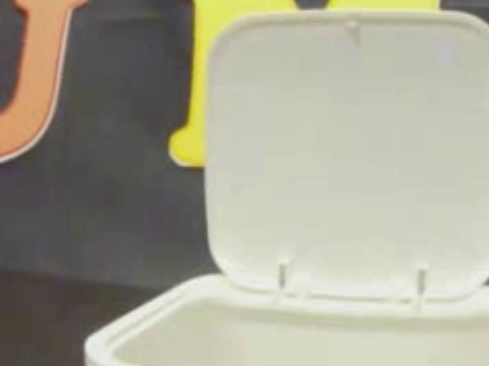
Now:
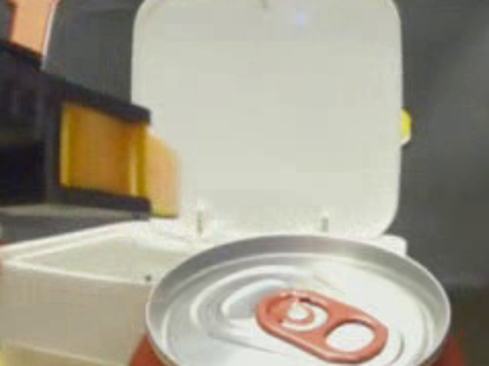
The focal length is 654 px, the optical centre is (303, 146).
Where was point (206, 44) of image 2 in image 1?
[292, 81]
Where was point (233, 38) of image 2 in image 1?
[322, 75]
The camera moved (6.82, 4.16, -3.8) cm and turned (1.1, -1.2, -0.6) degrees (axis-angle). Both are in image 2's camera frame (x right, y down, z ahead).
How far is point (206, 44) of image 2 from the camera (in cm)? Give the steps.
In image 1: (292, 81)
Lens distortion: too large to triangulate
Depth by eye ≈ 45.1 cm
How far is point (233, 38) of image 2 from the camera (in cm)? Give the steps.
In image 1: (322, 75)
Lens distortion: too large to triangulate
Depth by eye ≈ 44.7 cm
